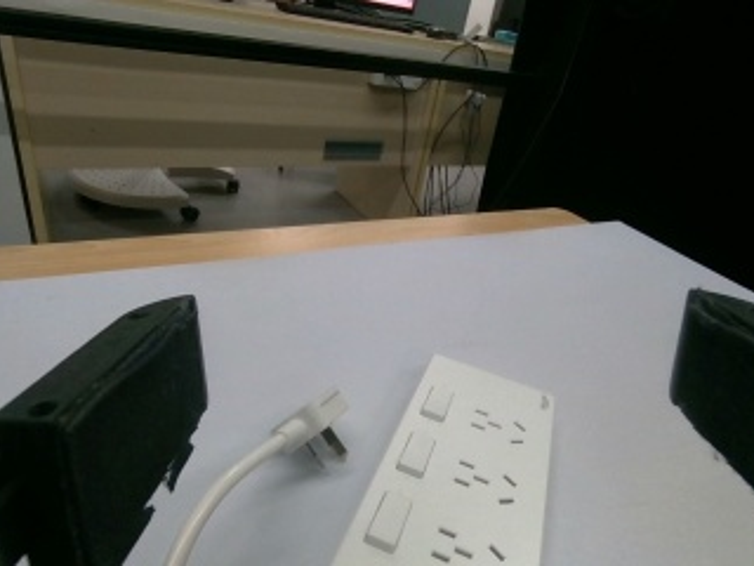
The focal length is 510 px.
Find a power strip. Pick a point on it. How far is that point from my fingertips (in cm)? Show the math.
Where the fingertips would meet: at (428, 317), depth ≈ 11.4 cm
Power strip: at (451, 510), depth ≈ 24.4 cm
Forward = object depth - fingertip depth = 24.4 - 11.4 = 13.0 cm
Right of the fingertips ≈ 2.2 cm
Down from the fingertips ≈ 10.1 cm
Total distance = √(forward² + right² + down²) = √(13.0² + 2.2² + 10.1²) = 16.6 cm
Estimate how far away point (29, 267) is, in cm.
42.1
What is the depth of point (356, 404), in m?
0.330
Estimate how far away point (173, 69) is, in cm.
128.4
